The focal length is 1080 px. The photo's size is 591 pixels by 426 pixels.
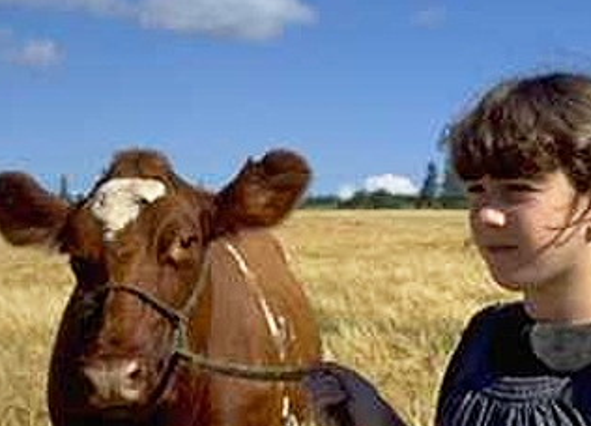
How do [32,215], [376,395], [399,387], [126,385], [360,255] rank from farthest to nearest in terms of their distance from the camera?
[360,255] → [399,387] → [32,215] → [126,385] → [376,395]

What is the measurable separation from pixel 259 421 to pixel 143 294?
105 centimetres

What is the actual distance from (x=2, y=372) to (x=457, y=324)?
25.9 feet

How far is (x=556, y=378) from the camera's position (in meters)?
1.96

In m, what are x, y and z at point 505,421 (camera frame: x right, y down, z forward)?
(0.38, 0.38, 1.98)

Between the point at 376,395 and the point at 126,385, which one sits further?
the point at 126,385

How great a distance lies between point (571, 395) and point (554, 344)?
10cm

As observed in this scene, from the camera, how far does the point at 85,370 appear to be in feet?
11.3

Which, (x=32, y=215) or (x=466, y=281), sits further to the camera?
(x=466, y=281)

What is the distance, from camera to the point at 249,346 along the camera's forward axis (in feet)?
15.6

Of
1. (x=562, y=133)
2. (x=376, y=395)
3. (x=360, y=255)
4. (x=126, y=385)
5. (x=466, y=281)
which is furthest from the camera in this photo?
(x=360, y=255)

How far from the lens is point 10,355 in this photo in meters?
8.19

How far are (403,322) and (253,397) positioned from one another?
920cm

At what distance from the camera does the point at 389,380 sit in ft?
23.2

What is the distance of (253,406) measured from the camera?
14.5 ft

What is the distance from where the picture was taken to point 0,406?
19.7ft

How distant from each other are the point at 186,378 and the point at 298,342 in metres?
1.89

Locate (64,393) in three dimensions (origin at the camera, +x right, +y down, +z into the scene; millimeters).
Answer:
(-945, 739, 4378)

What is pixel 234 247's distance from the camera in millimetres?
5408

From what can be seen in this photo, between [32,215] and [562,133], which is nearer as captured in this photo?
[562,133]

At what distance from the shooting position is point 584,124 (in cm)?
197

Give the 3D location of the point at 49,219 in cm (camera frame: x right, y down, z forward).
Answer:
(-97, 3, 424)

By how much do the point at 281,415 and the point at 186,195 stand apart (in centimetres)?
125
